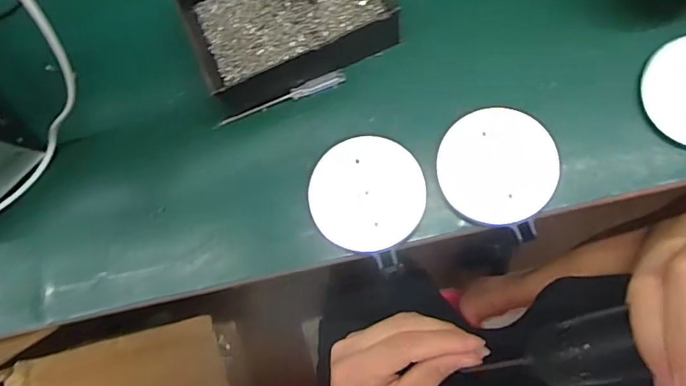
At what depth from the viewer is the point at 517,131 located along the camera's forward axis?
1.772ft

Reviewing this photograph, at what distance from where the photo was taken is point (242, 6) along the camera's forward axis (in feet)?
1.451

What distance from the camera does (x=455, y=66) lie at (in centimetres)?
41.4

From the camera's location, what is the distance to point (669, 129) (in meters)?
0.376

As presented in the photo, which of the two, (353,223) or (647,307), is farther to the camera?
(353,223)

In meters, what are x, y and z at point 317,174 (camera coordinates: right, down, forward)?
(-0.021, -0.015, 0.411)

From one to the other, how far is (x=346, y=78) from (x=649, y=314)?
299mm

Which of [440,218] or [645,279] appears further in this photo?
[440,218]

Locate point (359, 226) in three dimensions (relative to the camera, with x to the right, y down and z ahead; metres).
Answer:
(0.014, 0.028, 0.400)

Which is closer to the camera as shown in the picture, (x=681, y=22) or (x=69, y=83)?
(x=69, y=83)

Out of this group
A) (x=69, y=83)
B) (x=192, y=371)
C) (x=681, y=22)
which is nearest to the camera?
(x=69, y=83)

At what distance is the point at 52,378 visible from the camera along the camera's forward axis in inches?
15.11

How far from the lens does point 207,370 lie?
49.7cm

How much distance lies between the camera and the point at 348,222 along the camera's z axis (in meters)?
0.402

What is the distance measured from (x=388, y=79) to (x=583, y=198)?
190mm

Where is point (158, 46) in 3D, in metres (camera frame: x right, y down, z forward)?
(-0.169, -0.135, 0.453)

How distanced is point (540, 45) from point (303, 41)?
207 millimetres

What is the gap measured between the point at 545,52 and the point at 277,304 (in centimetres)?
56.3

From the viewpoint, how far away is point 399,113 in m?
0.415

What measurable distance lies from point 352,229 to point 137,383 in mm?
242

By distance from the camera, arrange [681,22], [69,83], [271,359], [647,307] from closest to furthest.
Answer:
[647,307] → [69,83] → [681,22] → [271,359]

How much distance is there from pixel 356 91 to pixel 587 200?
0.213m

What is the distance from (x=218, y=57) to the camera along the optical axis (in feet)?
1.432
